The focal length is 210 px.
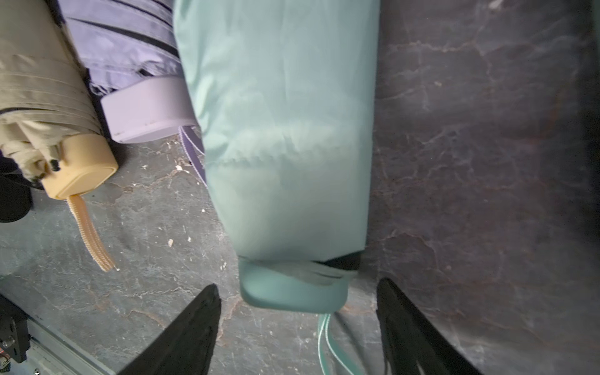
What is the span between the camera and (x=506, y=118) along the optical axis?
0.275 feet

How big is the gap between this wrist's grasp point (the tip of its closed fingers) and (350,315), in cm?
4.3

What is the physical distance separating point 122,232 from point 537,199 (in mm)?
261

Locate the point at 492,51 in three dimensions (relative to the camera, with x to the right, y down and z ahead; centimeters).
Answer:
(7.8, -4.7, 8.2)

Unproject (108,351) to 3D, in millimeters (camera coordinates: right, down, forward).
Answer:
(-187, 159, 211)

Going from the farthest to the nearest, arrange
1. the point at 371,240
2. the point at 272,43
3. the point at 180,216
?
the point at 180,216, the point at 371,240, the point at 272,43

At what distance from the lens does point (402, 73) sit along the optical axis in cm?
9.3

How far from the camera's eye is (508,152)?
8.5 centimetres

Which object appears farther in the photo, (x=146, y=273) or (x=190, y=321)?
(x=146, y=273)

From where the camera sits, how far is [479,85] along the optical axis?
8.5 centimetres

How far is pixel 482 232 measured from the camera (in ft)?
0.302

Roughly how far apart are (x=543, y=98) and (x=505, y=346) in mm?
101

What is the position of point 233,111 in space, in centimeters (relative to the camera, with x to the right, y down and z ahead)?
(-2.1, -2.2, 7.2)

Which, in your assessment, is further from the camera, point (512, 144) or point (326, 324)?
point (326, 324)

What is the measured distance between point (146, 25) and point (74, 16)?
0.047m

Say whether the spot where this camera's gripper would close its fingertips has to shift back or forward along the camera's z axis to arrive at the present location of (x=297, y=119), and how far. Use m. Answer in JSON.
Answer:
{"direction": "back", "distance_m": 0.023}

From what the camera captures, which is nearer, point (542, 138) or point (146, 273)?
point (542, 138)

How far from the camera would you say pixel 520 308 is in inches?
3.61

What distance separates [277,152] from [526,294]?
120 mm

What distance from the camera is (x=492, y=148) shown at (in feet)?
0.284

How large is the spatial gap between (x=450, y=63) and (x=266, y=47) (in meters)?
0.076

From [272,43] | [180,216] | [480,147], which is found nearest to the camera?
[272,43]

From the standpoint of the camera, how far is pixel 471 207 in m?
0.092

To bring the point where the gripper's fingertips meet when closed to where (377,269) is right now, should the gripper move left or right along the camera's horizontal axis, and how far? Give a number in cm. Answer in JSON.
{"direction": "right", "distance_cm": 4.2}

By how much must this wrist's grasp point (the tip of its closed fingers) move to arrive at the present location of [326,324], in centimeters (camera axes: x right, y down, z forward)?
(1.8, 2.8, 2.9)

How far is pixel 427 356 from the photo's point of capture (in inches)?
2.61
